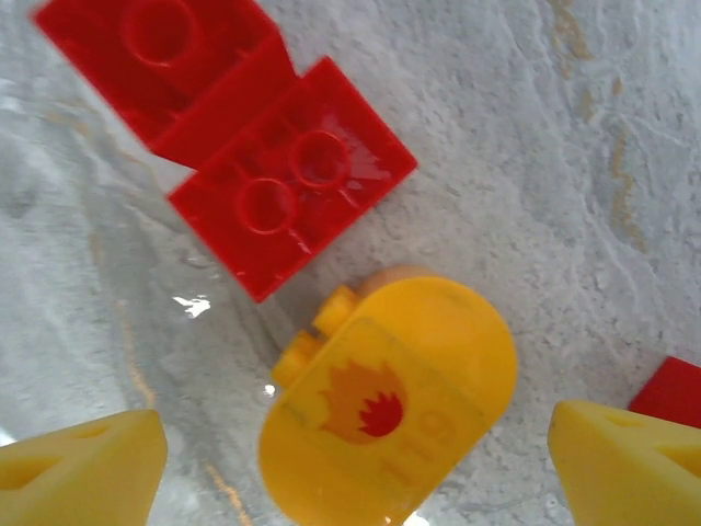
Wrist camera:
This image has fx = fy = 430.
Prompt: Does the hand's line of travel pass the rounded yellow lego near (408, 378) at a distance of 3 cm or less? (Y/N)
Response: Y

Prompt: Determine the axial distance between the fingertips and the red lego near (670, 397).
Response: Approx. 1.6 cm.

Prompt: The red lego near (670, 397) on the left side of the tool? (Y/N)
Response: N

